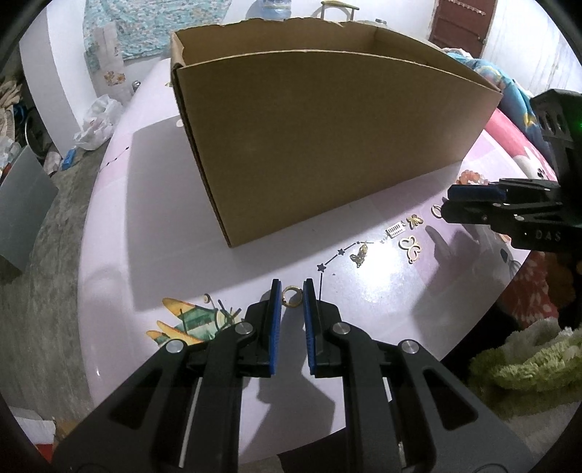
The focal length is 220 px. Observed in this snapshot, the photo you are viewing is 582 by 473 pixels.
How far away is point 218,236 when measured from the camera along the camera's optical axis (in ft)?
0.478

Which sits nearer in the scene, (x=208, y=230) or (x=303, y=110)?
(x=303, y=110)

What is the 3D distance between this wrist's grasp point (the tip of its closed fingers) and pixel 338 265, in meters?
0.034

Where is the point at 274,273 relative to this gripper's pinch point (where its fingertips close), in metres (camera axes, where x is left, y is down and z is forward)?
(0.011, -0.009, 0.005)

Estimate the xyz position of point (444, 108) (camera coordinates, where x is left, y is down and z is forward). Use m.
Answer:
(-0.102, -0.083, 0.107)

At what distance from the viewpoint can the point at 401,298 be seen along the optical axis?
5.15 inches

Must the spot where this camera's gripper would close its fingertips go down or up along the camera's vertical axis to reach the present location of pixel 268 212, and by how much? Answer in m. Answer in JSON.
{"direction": "up", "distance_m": 0.045}

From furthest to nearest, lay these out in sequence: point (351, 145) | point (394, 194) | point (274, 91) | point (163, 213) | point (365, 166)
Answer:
point (394, 194), point (163, 213), point (365, 166), point (351, 145), point (274, 91)

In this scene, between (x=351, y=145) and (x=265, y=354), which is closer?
(x=265, y=354)

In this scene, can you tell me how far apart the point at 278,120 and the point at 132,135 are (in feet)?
0.815

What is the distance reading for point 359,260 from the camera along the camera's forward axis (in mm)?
143

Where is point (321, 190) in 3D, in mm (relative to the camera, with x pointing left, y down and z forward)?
(-17, -25, 132)

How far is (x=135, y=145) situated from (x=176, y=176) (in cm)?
9.7

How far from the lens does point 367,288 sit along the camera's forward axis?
13.4 centimetres

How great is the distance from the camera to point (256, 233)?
14.1 centimetres

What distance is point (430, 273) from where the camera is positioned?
0.140 m

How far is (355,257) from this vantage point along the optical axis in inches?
5.69

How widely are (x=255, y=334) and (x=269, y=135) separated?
76 millimetres

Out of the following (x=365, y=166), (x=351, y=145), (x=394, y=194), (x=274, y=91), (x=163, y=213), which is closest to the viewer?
(x=274, y=91)

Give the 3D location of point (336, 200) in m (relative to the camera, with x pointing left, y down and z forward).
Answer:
(-0.031, -0.021, 0.154)

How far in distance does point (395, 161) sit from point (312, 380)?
15.2 centimetres

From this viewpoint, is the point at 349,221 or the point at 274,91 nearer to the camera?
the point at 274,91

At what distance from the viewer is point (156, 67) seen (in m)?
0.381

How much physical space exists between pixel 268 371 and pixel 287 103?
0.308ft

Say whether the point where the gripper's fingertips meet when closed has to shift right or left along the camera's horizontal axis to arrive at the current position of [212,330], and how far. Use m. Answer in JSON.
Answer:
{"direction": "left", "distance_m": 0.046}

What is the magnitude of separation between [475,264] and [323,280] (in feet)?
0.468

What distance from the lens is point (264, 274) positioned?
0.135 m
